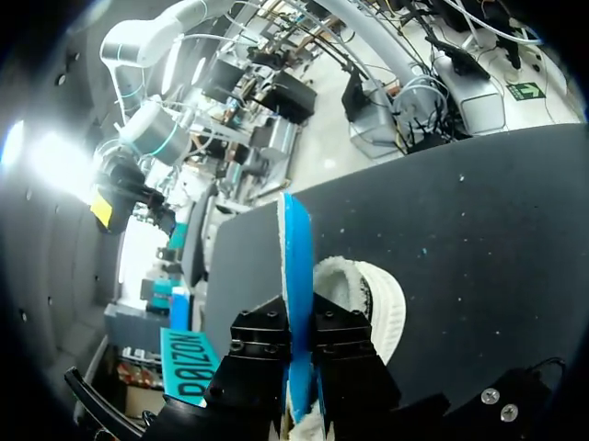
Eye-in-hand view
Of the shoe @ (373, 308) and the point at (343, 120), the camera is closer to the shoe @ (373, 308).
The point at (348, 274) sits 119 mm from the camera.
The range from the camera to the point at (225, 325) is 387 mm.
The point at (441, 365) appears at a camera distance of 83 mm.
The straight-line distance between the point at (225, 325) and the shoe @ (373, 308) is 401 mm.
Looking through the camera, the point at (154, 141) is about 291 mm away.
